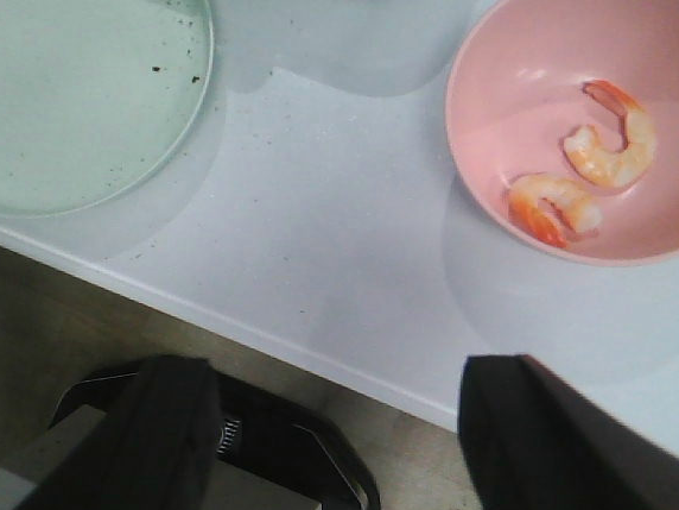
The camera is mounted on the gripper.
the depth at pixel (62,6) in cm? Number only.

34.3

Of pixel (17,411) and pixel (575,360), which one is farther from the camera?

pixel (17,411)

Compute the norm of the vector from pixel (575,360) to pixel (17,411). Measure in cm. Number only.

116.7

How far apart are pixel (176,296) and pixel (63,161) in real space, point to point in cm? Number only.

10.1

